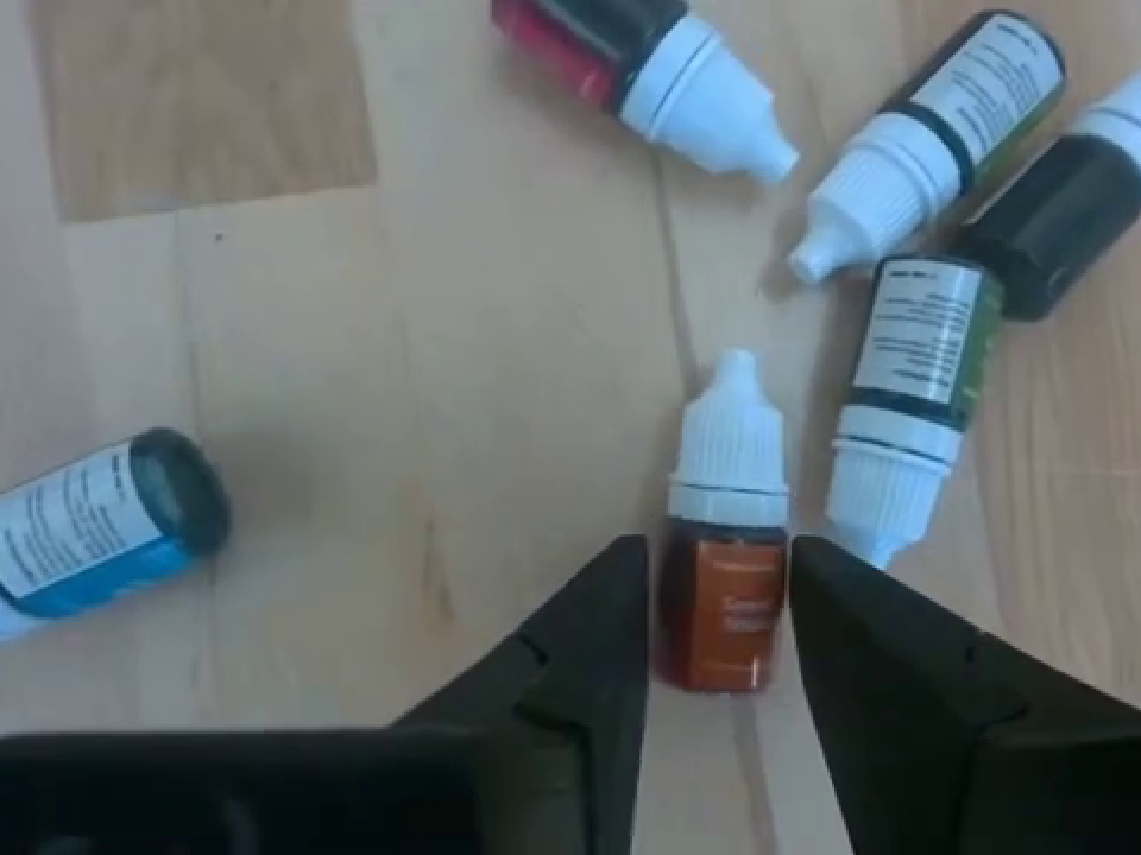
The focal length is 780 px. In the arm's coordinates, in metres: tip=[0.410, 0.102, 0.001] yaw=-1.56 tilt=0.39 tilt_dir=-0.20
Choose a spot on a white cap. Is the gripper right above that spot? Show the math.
White cap: at (700, 105)
Going straight down, the gripper lands at: (721, 563)
Gap right in the image ≈ -0.004 m
Gap up in the image ≈ 0.064 m
Image right, in the arm's axes = (cos(yaw), sin(yaw)) = (cos(-1.56), sin(-1.56)) = (0.011, -1.000)
Image up, in the arm's axes = (-sin(yaw), cos(yaw)) = (1.000, 0.011)
Move = gap right · image right + gap up · image up = -0.004 · (0.011, -1.000) + 0.064 · (1.000, 0.011) = (0.064, 0.005) m
New position = tip + move = (0.410, 0.102) + (0.064, 0.005) = (0.474, 0.107) m
Distance to move = √(0.064² + 0.005²) = 0.064 m
Lined up (within 0.02 m)? 0.064 ≥ 0.02, so no
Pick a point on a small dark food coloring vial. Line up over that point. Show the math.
Small dark food coloring vial: at (112, 523)
Going straight down, the gripper lands at: (721, 563)
Gap right in the image ≈ -0.079 m
Gap up in the image ≈ 0.006 m
Image right, in the arm's axes = (cos(yaw), sin(yaw)) = (cos(-1.56), sin(-1.56)) = (0.011, -1.000)
Image up, in the arm's axes = (-sin(yaw), cos(yaw)) = (1.000, 0.011)
Move = gap right · image right + gap up · image up = -0.079 · (0.011, -1.000) + 0.006 · (1.000, 0.011) = (0.005, 0.079) m
New position = tip + move = (0.410, 0.102) + (0.005, 0.079) = (0.415, 0.181) m
Distance to move = √(0.005² + 0.079²) = 0.079 m
Lined up before moving (within 0.02 m)? 0.079 ≥ 0.02, so no
